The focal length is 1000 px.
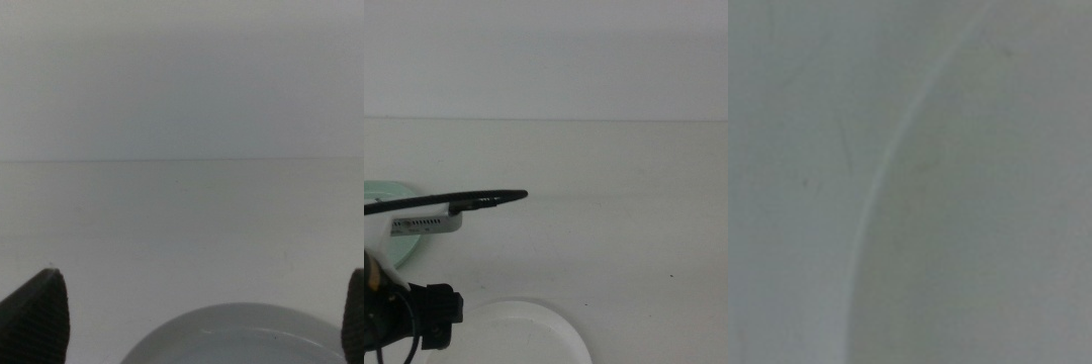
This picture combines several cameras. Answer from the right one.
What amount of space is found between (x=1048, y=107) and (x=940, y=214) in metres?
0.029

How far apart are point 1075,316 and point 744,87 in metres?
0.078

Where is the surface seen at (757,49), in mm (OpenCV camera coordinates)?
(-29, -25, 187)

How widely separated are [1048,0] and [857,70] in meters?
0.038

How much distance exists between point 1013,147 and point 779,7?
0.052 metres

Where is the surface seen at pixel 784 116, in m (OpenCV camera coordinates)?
(-0.024, -0.012, 0.189)

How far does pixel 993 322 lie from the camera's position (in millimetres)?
198

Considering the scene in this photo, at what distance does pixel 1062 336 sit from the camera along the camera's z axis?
0.199m

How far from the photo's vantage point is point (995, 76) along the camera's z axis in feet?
0.635

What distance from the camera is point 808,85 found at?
18.9 cm

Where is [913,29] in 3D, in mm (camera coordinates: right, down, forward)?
(1, -29, 191)

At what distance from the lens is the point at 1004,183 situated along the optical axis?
19.6cm

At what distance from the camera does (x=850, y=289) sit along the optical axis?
195mm

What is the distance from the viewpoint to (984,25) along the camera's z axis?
0.630 ft

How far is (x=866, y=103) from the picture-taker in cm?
19.1

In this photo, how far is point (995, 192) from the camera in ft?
0.640

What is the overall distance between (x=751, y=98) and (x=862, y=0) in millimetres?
28
